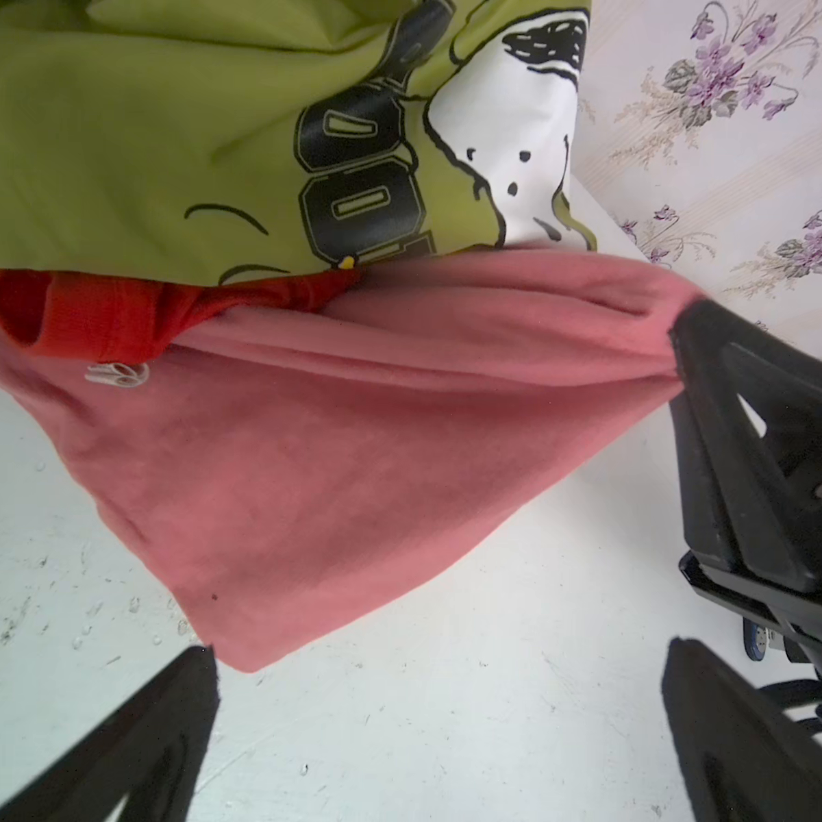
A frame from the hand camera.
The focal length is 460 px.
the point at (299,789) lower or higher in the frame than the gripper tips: lower
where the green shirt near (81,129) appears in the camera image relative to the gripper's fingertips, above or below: above
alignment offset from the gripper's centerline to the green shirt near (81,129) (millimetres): left 117, up 96
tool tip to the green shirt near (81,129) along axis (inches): 4
